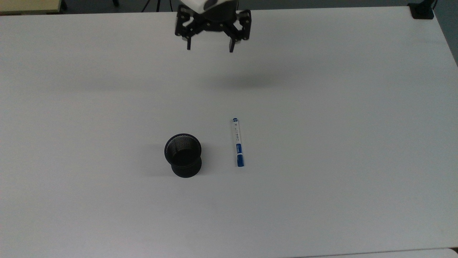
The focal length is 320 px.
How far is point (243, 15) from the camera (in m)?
0.618
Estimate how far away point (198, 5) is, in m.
0.490
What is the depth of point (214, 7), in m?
0.551
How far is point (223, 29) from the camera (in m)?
0.623
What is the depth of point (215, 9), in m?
0.556
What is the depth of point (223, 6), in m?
0.549
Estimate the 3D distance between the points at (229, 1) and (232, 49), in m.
0.149
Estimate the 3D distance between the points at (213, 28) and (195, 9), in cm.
13.5
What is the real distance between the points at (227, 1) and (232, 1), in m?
0.010
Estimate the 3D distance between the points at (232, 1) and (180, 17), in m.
0.108
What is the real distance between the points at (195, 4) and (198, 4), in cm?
0.6
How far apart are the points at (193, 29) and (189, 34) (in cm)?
1.3
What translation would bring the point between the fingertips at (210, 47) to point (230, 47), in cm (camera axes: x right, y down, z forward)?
4.5, 0.1, -0.7
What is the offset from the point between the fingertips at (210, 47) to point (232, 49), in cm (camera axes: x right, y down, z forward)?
4.7, 0.5, -0.9
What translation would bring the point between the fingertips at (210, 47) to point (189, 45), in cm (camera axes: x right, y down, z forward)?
-4.2, 0.2, -2.7
